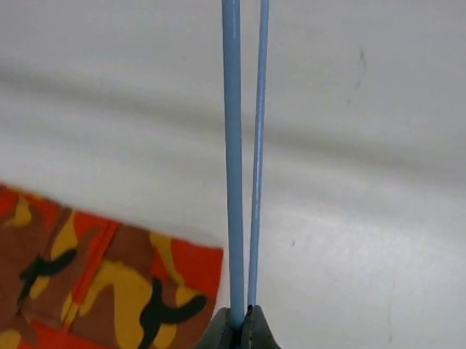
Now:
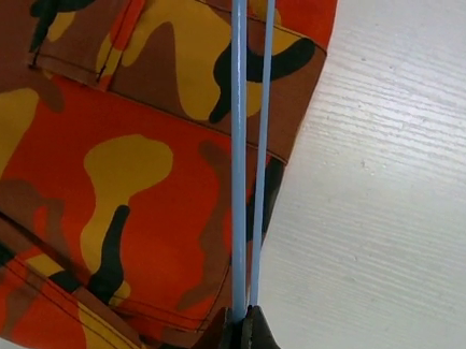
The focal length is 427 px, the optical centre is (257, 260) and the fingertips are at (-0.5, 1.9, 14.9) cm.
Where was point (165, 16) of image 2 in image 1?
[108, 280]
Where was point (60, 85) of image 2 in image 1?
[36, 328]
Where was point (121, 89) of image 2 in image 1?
[77, 331]
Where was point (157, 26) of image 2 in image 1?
[103, 287]
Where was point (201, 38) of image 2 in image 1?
[132, 295]
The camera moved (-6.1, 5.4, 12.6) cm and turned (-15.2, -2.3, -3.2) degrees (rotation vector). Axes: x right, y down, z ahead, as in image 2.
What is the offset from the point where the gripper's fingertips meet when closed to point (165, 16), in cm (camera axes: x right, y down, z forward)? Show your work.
Same point in image 1: (108, 280)
Lens distortion: small
Corrected for the turn = (108, 280) rotated by (15.2, 2.3, 3.2) degrees = (126, 158)
Shift in y = 158 - 16 = 142 px
Pixels from centre = 158 - 260 = -102 px
Depth = (focal length * move down - pixels from centre * move ahead) / shift = (427 * 5.4 - (-102) * 12.6) / 142 = (2305.8 - (-1285.2)) / 142 = 3591 / 142 = 25.3 cm
Right of the camera: about -5.5 cm
Down from the camera: about -14.6 cm
Offset = (right, down, depth) - fingertips = (-5.5, -14.6, 25.3) - (-0.5, 1.9, 14.9) = (-5.0, -16.5, 10.4) cm
Between the fingers? no
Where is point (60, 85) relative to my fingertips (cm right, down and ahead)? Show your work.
Same point in image 1: (36, 328)
Lens distortion: small
Corrected for the turn = (36, 328) rotated by (15.2, 2.3, 3.2) degrees = (58, 202)
Shift in y = 202 - 85 = 117 px
Pixels from centre = 202 - 260 = -58 px
Depth = (focal length * move down - pixels from centre * move ahead) / shift = (427 * 5.4 - (-58) * 12.6) / 117 = (2305.8 - (-730.8)) / 117 = 3036.6 / 117 = 26.0 cm
Right of the camera: about -12.1 cm
Down from the camera: about -10.8 cm
Offset = (right, down, depth) - fingertips = (-12.1, -10.8, 26.0) - (-0.5, 1.9, 14.9) = (-11.6, -12.7, 11.1) cm
Between the fingers? no
